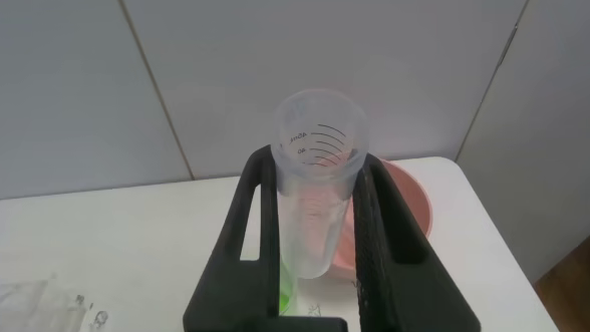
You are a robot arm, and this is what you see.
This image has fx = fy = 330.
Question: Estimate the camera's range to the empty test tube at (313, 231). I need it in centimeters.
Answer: 13.0 centimeters

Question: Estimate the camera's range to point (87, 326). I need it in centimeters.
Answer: 33.7 centimeters

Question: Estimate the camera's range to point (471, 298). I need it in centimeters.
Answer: 34.6 centimeters

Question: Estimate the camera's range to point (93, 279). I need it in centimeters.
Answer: 37.5 centimeters

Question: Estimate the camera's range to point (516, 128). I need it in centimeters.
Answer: 47.2 centimeters

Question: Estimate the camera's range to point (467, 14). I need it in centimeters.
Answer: 34.3 centimeters

